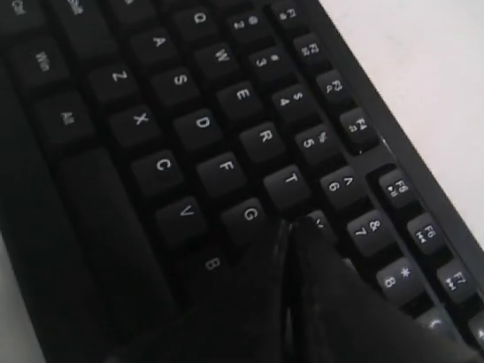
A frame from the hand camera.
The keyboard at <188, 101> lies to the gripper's left.
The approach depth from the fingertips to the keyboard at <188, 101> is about 5.7cm.
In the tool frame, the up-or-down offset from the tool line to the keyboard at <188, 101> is 3.4cm up.
